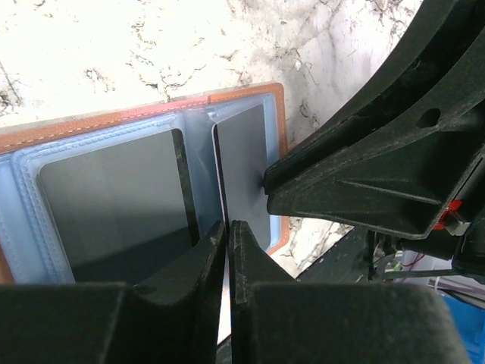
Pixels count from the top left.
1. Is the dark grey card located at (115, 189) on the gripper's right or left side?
left
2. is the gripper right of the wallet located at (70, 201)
yes
